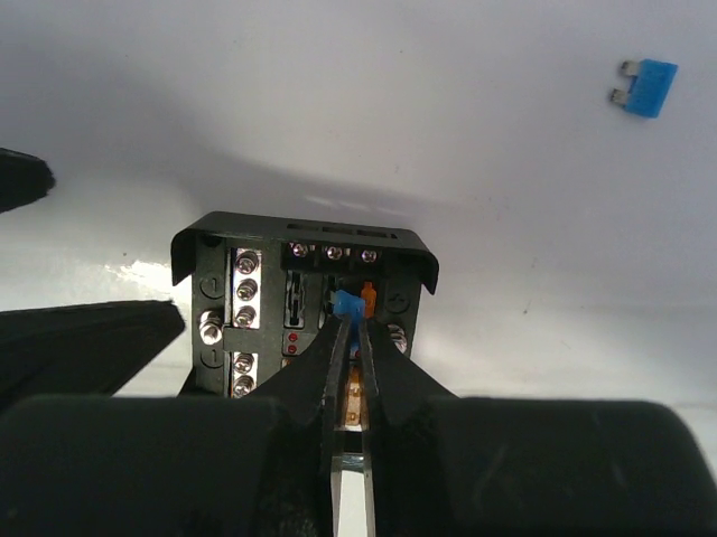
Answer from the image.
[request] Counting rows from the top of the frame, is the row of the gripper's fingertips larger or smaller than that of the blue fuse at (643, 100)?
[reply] larger
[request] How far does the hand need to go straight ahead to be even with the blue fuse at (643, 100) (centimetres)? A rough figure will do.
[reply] 7 cm
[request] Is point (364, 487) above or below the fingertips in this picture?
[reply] below
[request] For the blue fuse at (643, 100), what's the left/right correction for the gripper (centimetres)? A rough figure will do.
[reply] right by 11 cm
